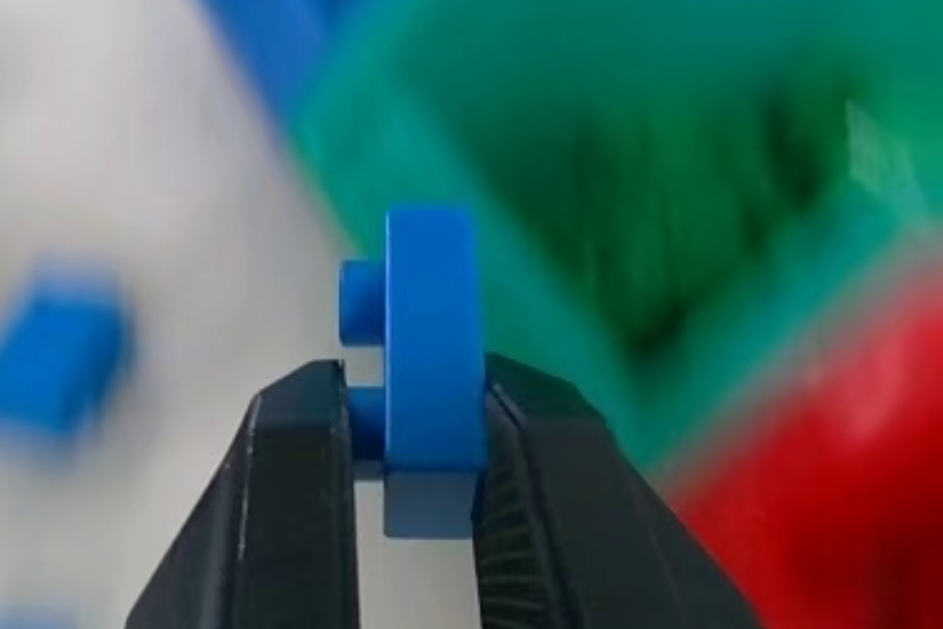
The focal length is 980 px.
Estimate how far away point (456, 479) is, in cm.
8.6
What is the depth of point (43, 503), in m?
0.194
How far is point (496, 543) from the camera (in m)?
0.079
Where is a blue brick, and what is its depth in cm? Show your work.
Pixel: (424, 360)
Edge pixels: (408, 206), (416, 538)
Apparent size = √((416 - 408)² + (538 - 206)²) = 332 px
Real size ≈ 3.2 cm
Distance from the camera = focal length × real size / apparent size = 980 × 3.2 / 332 = 9.4 cm
